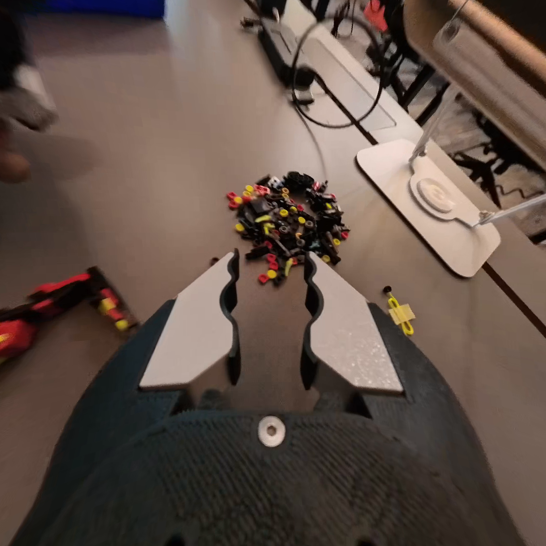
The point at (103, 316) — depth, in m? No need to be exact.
0.15

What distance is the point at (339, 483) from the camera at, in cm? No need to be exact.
4

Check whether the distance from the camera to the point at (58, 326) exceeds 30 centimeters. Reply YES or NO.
NO

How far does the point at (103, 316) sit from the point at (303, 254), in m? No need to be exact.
0.16

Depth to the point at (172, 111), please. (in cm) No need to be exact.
25

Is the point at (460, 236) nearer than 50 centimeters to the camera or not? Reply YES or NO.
YES

